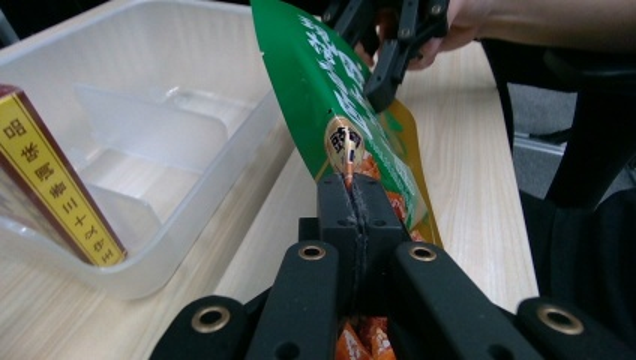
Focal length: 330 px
Q: Would you say the point at (512, 29) or the point at (12, 204) is farther from the camera? Tell me briefly.
A: Farther: the point at (512, 29)
Q: Would the point at (404, 27) be more than 10 cm from the camera in this shot?
A: Yes.
Q: Estimate the camera's range to the point at (480, 108). Tell me briefly.
A: Estimated at 35.3 cm.
Q: What's the straight distance from the point at (480, 108) over to the point at (359, 81)? Answer in a sentence.
A: That's roughly 22.6 cm.
Q: Range to the point at (483, 213)? Tell me briefly.
A: Roughly 25.5 cm from the viewpoint.
Q: So how far away from us is the point at (359, 81) in this picture? Answer in a sentence.
A: Its depth is about 18.9 cm.
